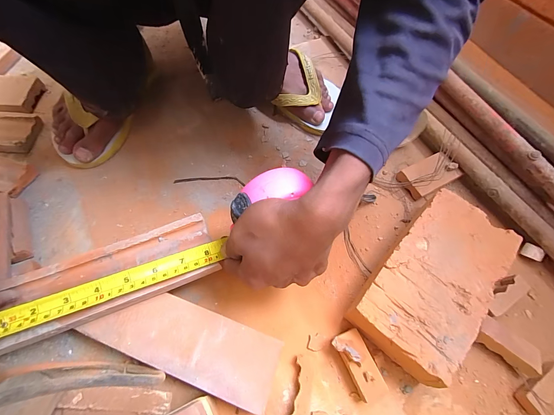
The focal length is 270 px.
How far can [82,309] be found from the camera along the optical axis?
9.49 inches

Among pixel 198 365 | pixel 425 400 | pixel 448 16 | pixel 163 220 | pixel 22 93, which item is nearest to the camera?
pixel 448 16

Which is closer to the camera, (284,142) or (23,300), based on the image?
(23,300)

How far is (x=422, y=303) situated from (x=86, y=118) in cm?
46.3

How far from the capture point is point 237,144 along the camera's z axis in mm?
412

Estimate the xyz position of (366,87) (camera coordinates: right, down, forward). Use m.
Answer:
(0.062, -0.083, 0.190)

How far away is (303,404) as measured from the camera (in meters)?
0.254

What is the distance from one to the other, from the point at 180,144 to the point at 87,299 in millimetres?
244

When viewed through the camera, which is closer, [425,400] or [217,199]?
[425,400]

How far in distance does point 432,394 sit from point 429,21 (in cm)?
33.1

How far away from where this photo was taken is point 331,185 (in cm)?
18.0

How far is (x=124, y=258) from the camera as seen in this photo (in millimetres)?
273

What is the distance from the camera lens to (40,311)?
0.237m

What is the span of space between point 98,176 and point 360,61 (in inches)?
14.22

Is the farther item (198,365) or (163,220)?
(163,220)

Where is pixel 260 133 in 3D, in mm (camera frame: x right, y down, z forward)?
(-25, -114, 422)

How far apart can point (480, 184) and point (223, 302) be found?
36.2 cm

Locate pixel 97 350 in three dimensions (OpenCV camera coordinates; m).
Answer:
(-0.186, 0.148, 0.284)

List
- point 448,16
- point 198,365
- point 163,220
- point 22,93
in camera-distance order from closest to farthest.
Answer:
1. point 448,16
2. point 198,365
3. point 163,220
4. point 22,93

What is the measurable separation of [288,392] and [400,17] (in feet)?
1.096

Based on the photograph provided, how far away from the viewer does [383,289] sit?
271 mm

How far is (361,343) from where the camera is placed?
0.277 meters

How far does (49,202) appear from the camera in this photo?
358 millimetres
